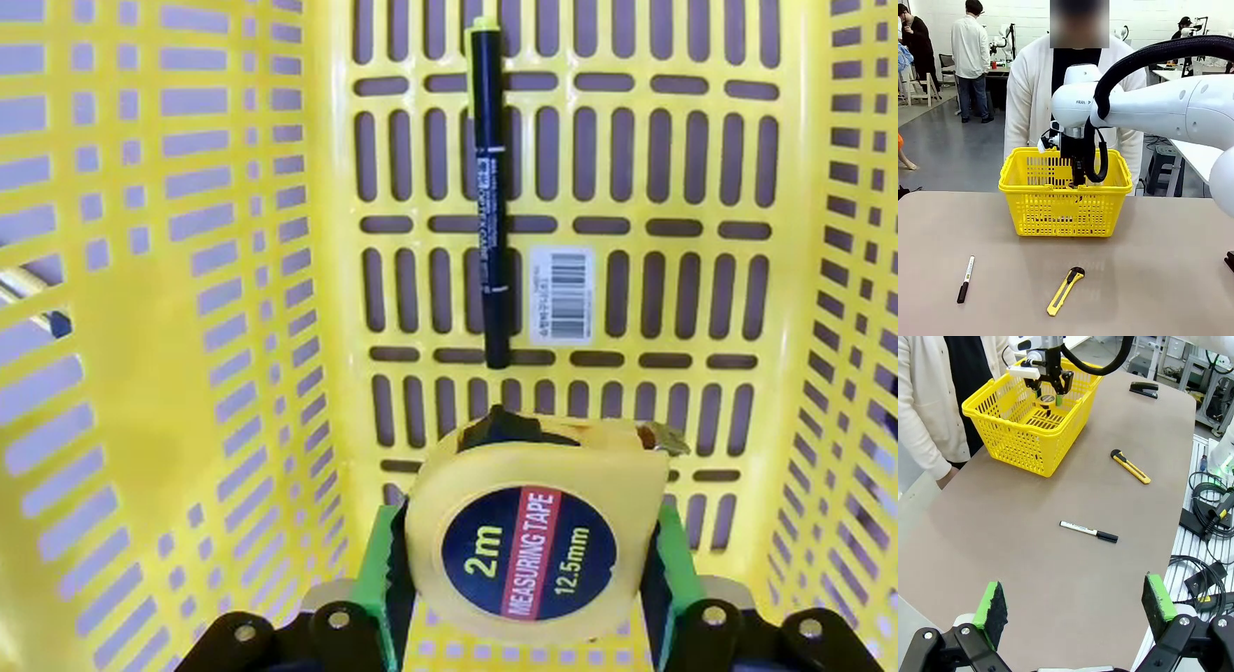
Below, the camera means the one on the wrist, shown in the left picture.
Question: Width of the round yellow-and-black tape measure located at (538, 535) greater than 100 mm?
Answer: No.

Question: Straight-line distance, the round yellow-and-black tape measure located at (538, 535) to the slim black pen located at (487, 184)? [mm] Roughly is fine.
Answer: About 135 mm.

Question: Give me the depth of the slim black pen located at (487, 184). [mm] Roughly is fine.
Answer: About 218 mm.

